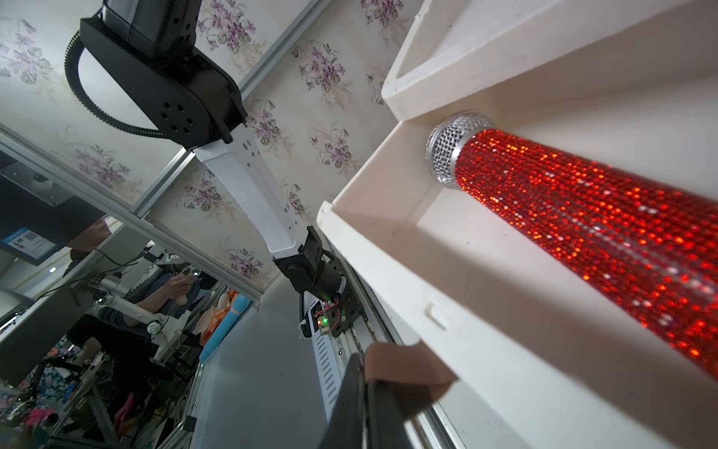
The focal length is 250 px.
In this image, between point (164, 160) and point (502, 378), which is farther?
point (164, 160)

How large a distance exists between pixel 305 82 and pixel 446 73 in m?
0.63

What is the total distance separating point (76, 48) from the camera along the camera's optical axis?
27.1 cm

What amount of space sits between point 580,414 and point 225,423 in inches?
26.29

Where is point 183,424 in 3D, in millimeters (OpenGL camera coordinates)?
(-415, -437, -584)

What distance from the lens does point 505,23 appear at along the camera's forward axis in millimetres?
103

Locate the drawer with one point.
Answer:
(427,271)

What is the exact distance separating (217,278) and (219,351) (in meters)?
0.22

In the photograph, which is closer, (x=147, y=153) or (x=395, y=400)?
(x=395, y=400)

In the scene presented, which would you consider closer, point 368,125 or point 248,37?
point 248,37

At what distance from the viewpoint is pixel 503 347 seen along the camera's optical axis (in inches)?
2.49

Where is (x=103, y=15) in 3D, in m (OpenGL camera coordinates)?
(-0.242, 0.181, -0.235)

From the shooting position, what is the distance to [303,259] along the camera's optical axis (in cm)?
42.4

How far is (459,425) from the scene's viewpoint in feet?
0.81

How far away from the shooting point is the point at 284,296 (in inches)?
26.49

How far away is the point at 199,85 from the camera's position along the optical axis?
277 mm

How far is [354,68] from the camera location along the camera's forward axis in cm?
69.4

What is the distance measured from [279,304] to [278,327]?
0.244ft
